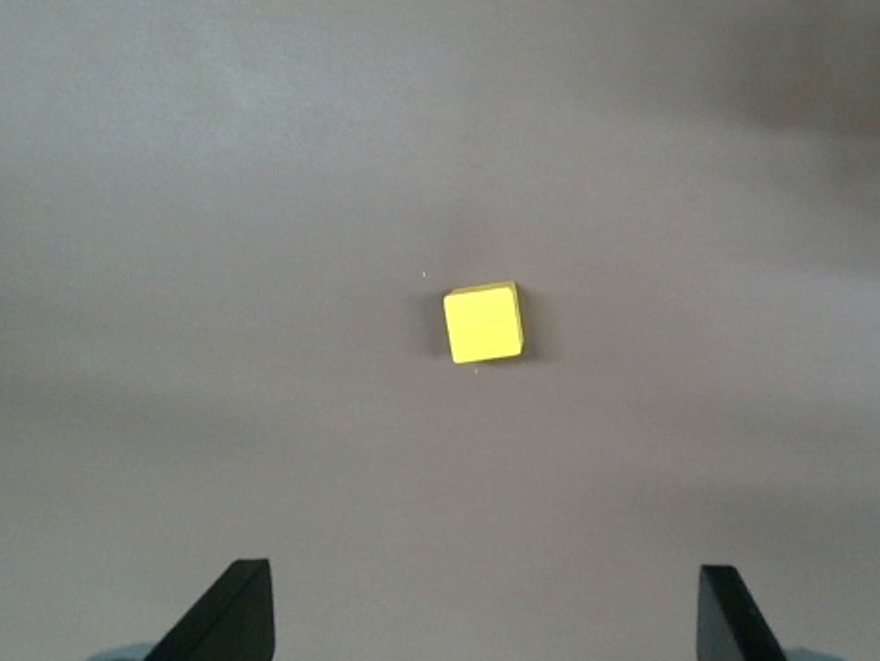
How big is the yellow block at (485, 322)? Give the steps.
True size: about 5.4 cm
Endpoints: (446, 328), (523, 318)
Size in the image = sqrt((523 - 446)^2 + (328 - 318)^2) = 78 px
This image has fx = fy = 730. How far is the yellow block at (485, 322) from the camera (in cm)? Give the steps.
Distance = focal length * true size / size in the image = 730 * 5.4 / 78 = 50.5 cm
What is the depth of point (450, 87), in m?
0.538
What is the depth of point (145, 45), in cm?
53.7
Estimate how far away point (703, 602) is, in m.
0.142
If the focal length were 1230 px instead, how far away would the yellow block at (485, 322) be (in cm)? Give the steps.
Distance = focal length * true size / size in the image = 1230 * 5.4 / 78 = 85.2 cm
